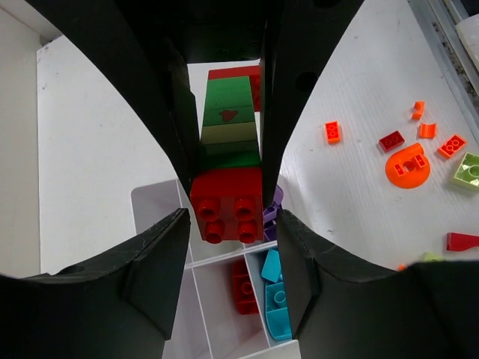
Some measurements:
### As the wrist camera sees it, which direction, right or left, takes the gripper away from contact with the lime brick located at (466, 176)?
left

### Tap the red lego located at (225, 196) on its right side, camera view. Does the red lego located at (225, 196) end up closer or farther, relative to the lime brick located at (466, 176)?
farther

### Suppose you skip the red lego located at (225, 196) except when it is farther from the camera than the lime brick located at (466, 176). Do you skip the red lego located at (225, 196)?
yes

